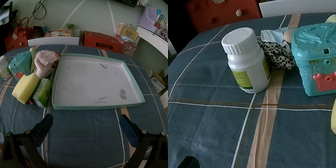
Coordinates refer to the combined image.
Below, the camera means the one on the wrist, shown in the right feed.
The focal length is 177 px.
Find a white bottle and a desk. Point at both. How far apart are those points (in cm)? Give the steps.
White bottle: pixel (247, 61), depth: about 24.6 cm
Desk: pixel (216, 128), depth: about 26.1 cm
Difference across the image: about 11.1 cm
Depth difference = 26.1 - 24.6 = 1.5 cm
Straight-line distance = sqrt(difference across the image^2 + depth difference^2) = sqrt(11.1^2 + 1.5^2) = 11.2 cm
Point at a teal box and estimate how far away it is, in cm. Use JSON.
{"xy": [321, 58], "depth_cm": 19.8}
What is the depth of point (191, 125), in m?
0.278
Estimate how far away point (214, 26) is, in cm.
61.5
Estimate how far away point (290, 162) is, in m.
0.203
